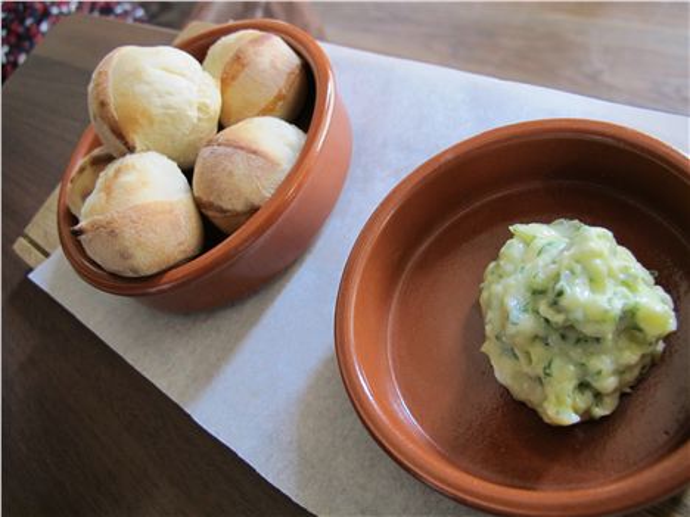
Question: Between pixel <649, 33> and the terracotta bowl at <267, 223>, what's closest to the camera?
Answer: terracotta bowl at <267, 223>

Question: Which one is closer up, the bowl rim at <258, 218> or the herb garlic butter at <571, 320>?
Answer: herb garlic butter

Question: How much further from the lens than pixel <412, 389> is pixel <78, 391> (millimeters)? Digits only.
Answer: 69

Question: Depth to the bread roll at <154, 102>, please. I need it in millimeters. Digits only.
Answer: 356

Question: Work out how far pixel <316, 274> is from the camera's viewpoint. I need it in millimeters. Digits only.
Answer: 372

